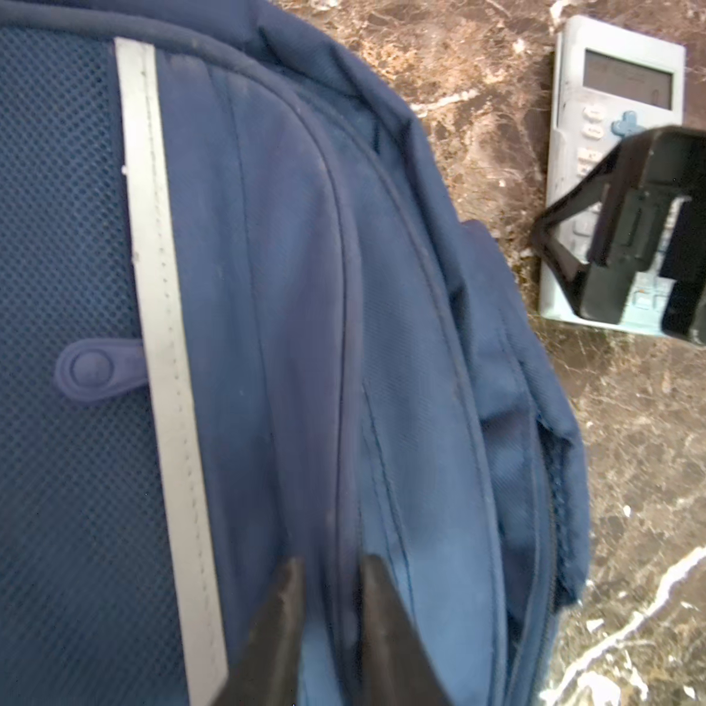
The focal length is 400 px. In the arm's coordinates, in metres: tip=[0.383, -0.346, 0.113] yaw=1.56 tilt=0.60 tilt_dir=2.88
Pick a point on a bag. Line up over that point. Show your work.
Bag: pixel (86, 177)
Going straight down, the gripper lands at: (325, 581)
Gap right in the picture: about -0.057 m
Gap up in the picture: about 0.090 m
Picture right, in the arm's axes = (cos(yaw), sin(yaw)) = (cos(1.56), sin(1.56)) = (0.011, 1.000)
Picture up, in the arm's axes = (-sin(yaw), cos(yaw)) = (-1.000, 0.011)
Move = gap right * picture right + gap up * picture up = -0.057 * (0.011, 1.000) + 0.090 * (-1.000, 0.011) = (-0.091, -0.056) m
New position = tip + move = (0.383, -0.346) + (-0.091, -0.056) = (0.292, -0.402) m
Distance to move = sqrt((-0.091)^2 + (-0.056)^2) = 0.107 m
Lined up to begin with (within 0.02 m)? 0.107 >= 0.02, so no
